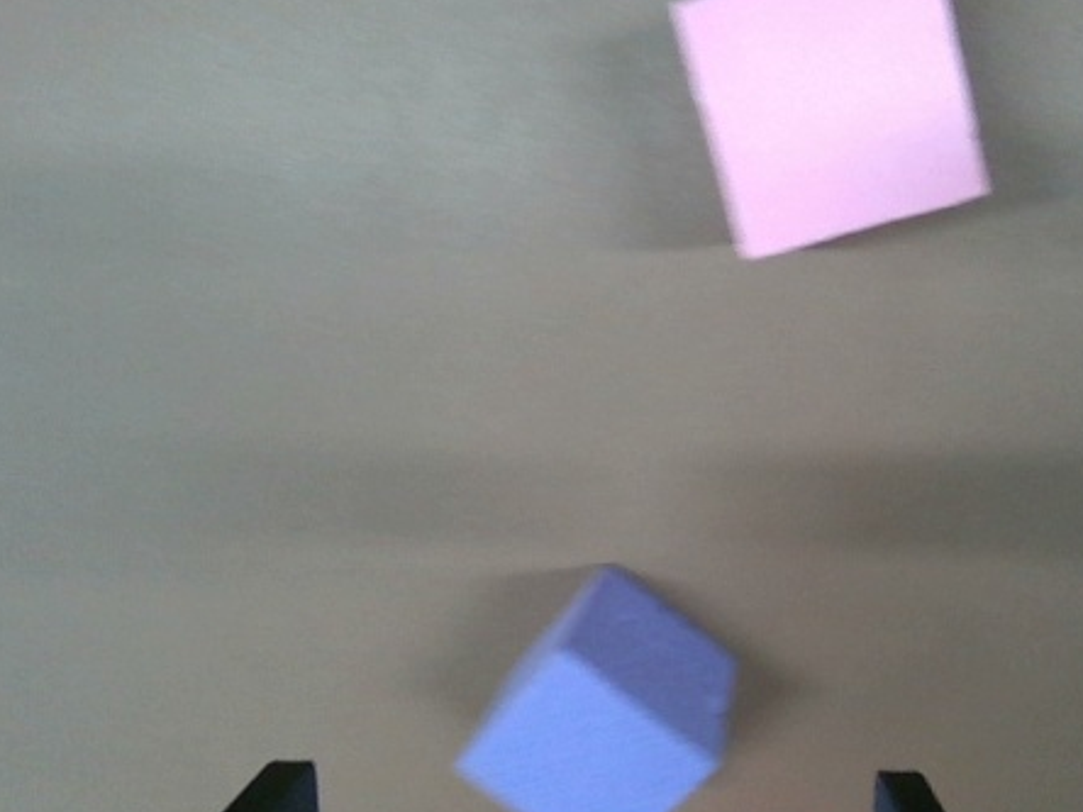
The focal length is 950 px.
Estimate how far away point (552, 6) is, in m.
0.28
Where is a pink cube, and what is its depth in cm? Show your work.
Position in the image: (832, 91)
Edges: (703, 127), (962, 56)
Apparent size = √((962 - 703)² + (127 - 56)²) = 269 px
Physical size ≈ 6.1 cm
Depth = focal length × physical size / apparent size = 950 × 6.1 / 269 = 21.5 cm
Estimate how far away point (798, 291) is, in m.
0.29
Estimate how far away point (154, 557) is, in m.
0.36
